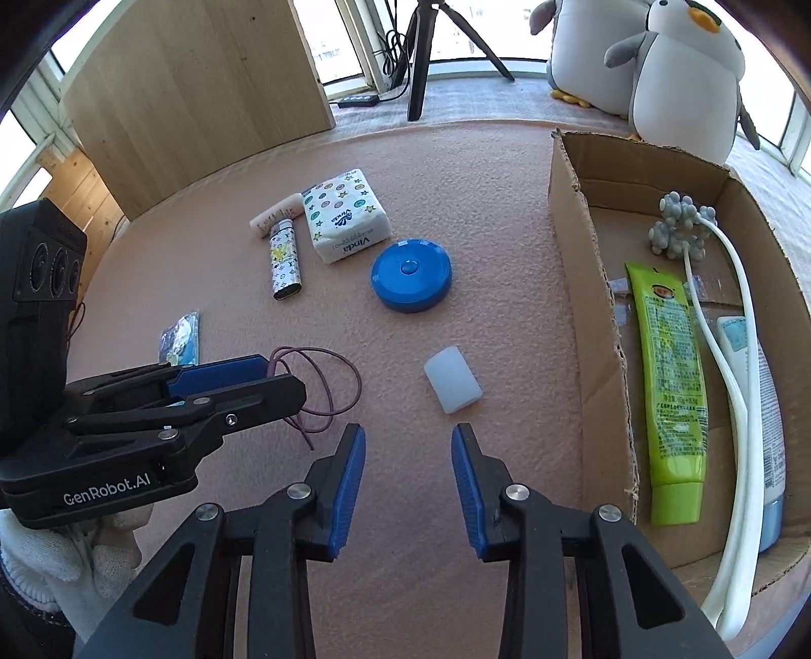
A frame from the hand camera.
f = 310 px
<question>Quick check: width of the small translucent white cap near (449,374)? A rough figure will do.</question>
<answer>Approx. 2 centimetres</answer>
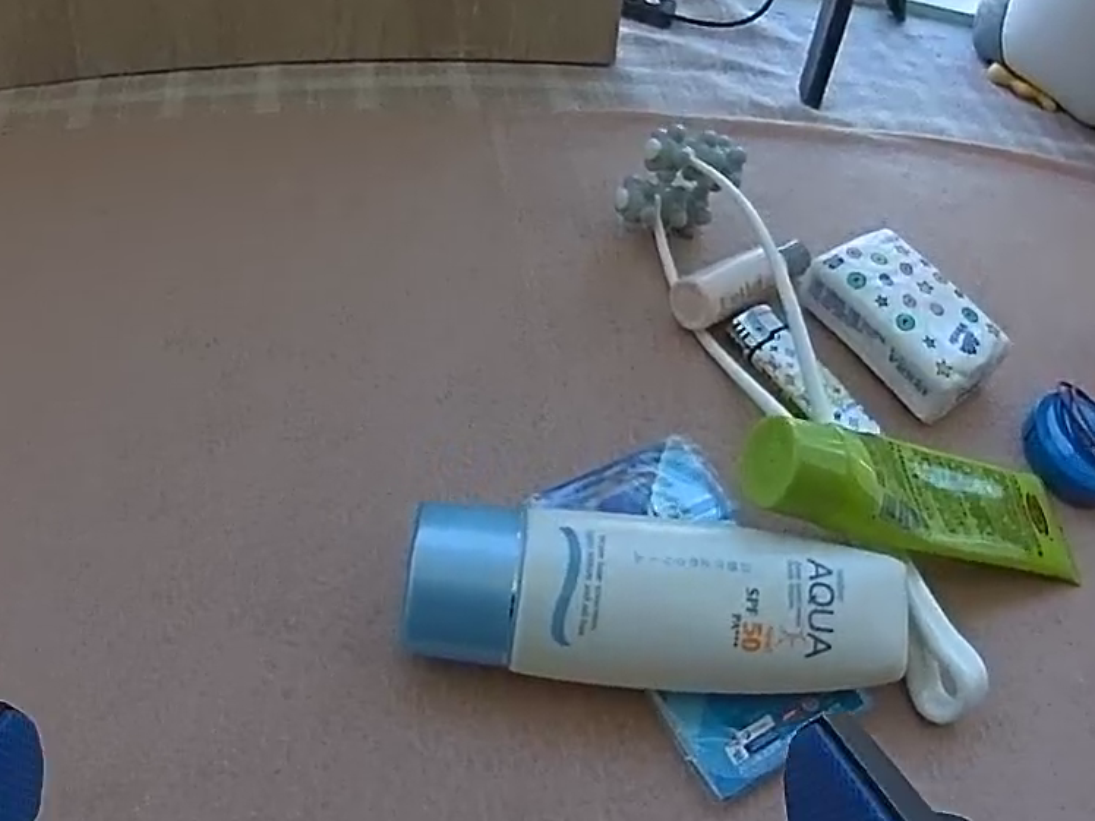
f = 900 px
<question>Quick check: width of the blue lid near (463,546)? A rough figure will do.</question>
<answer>Approx. 3 centimetres</answer>
